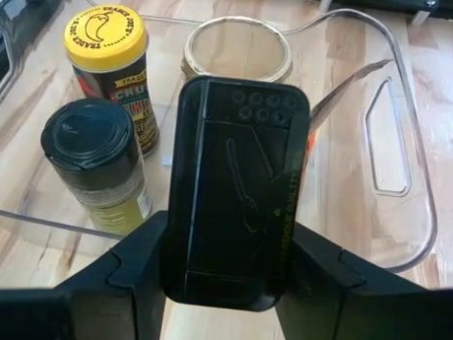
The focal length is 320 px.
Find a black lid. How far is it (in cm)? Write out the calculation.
Pixel: (87, 137)
Endpoints: (80, 99), (98, 189)
Size in pixels = sqrt((98 - 80)^2 + (189 - 99)^2) = 92 px
Actual size: about 4.7 cm
Depth = focal length * actual size / size in pixels = 320 * 4.7 / 92 = 16.3 cm
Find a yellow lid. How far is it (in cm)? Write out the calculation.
Pixel: (104, 31)
Endpoints: (65, 45), (144, 30)
Size in pixels = sqrt((144 - 65)^2 + (45 - 30)^2) = 80 px
Actual size: about 4.6 cm
Depth = focal length * actual size / size in pixels = 320 * 4.6 / 80 = 18.4 cm
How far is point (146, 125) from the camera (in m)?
0.241
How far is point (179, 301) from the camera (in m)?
0.080
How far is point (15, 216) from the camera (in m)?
0.236
